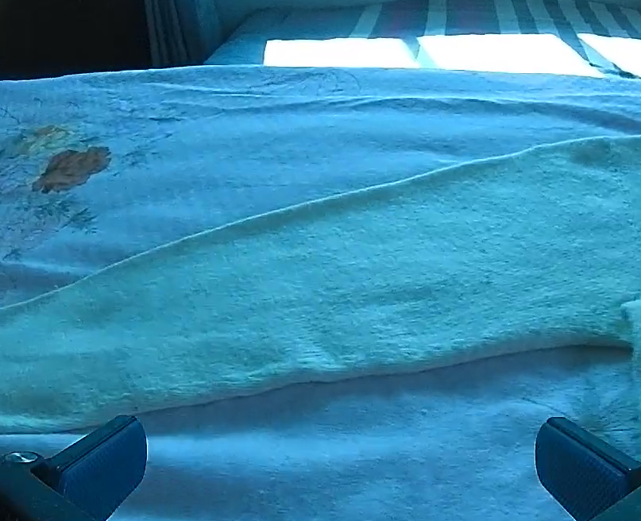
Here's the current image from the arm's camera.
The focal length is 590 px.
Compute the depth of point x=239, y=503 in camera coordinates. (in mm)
190 mm
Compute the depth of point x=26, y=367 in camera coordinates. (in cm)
25.0 cm
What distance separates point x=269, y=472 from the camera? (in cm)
19.9 cm
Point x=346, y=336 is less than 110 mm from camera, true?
Nope
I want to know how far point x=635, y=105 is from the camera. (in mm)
386 mm
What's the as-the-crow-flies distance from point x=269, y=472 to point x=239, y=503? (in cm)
1.6 cm
